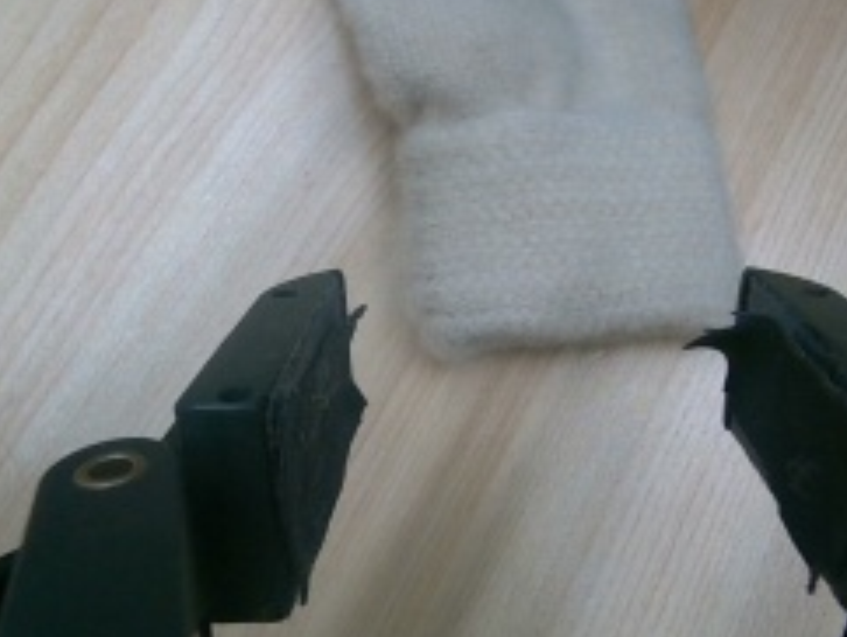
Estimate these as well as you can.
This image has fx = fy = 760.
<question>Planning a pinch grasp: is the ribbed cuff narrower than the 8 centimetres finger gap? True or false?</question>
<answer>True.</answer>
<question>what length is the ribbed cuff
Report lengths in centimetres.</question>
<answer>Roughly 7.5 centimetres.</answer>
<question>What is the Euclidean distance between the white knit located at x=516, y=19 and the ribbed cuff located at x=568, y=211? Report lengths in centimetres.</question>
<answer>That's roughly 4.6 centimetres.</answer>
